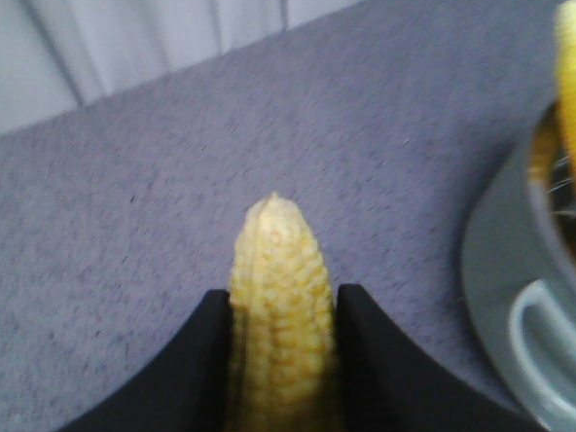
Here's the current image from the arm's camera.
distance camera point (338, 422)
11.0 centimeters
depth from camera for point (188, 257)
39.1 centimeters
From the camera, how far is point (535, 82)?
48.6 centimeters
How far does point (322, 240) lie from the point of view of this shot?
39.9 centimeters
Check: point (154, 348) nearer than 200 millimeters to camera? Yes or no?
No
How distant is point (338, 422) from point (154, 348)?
27.2 centimeters
